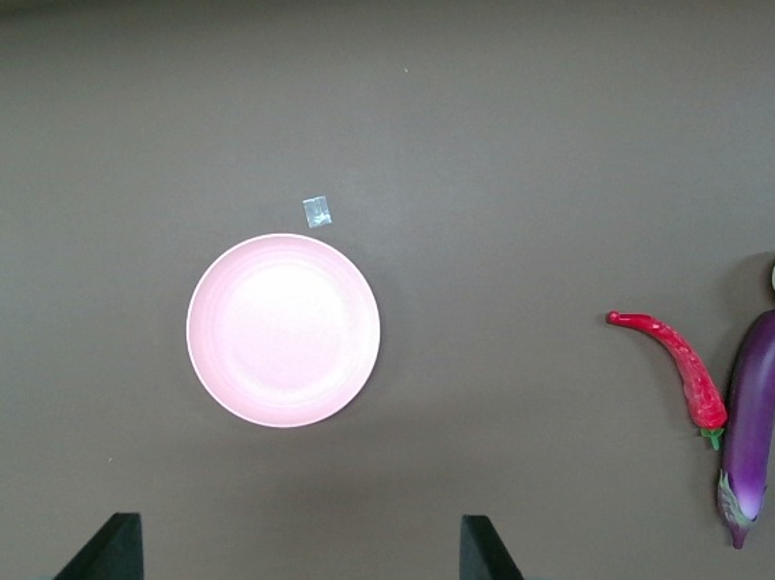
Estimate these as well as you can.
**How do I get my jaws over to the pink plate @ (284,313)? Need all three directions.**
Left: 0.04 m, up: 0.04 m and forward: 0.40 m

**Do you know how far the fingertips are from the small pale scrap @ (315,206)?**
0.43 m

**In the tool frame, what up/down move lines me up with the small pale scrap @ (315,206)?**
Up: 0.15 m

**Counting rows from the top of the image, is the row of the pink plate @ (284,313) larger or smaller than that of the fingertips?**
Smaller

